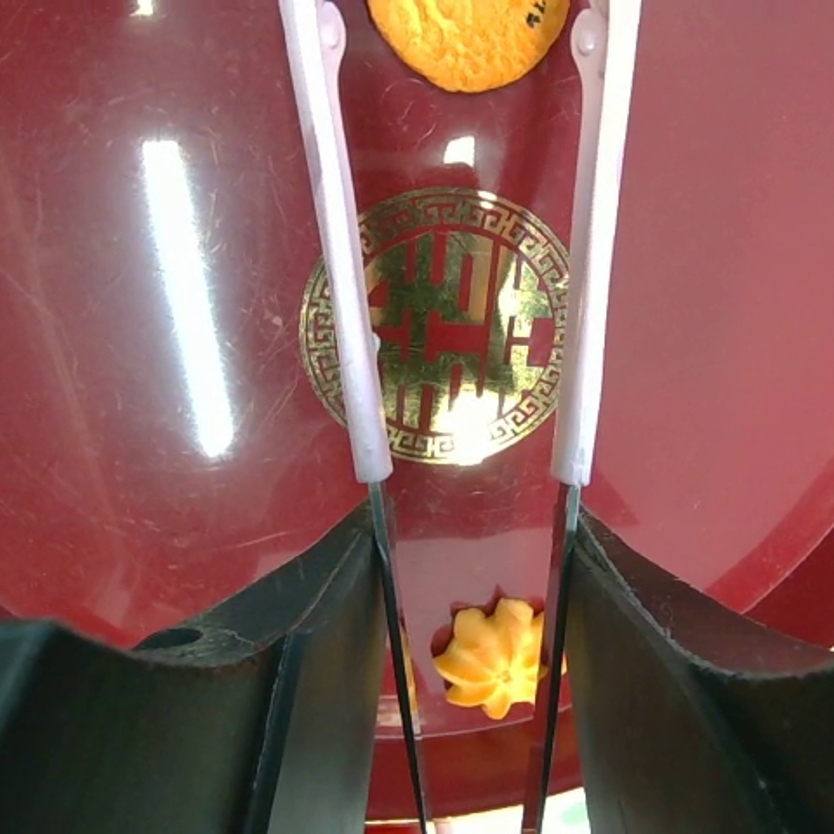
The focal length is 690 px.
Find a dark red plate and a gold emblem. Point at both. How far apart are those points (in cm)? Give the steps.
Dark red plate: pixel (127, 442), depth ≈ 16.8 cm
Gold emblem: pixel (463, 268), depth ≈ 16.0 cm
Gap across the image ≈ 9.3 cm
Depth gap = 16.8 - 16.0 = 0.8 cm
Total distance = √(gap across the image² + depth gap²) = √(9.3² + 0.8²) = 9.3 cm
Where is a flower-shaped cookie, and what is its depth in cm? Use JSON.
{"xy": [490, 659], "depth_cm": 20.5}
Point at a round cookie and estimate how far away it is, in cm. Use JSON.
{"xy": [468, 44], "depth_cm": 13.4}
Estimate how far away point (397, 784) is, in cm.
21.6
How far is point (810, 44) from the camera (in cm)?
15.2
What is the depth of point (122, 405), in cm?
16.4
